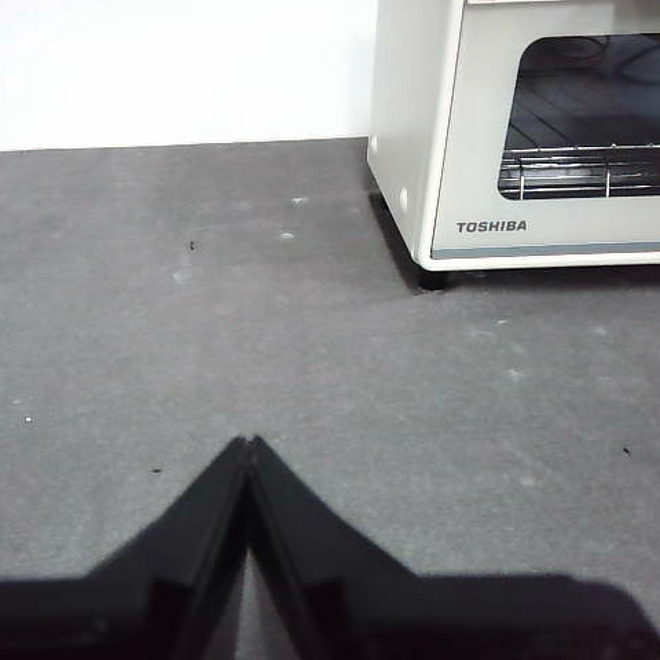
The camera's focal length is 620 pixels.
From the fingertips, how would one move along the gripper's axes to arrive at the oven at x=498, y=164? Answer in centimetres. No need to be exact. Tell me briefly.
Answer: It's 14 cm right, 3 cm up and 27 cm forward.
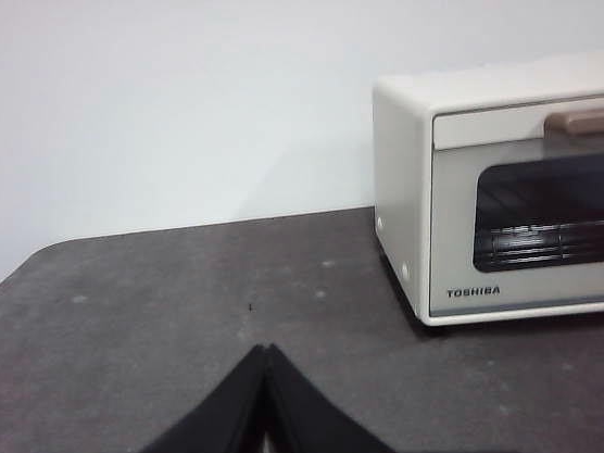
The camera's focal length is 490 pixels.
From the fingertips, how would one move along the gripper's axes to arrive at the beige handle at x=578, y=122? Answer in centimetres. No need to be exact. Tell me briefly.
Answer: It's 20 cm right, 4 cm up and 22 cm forward.
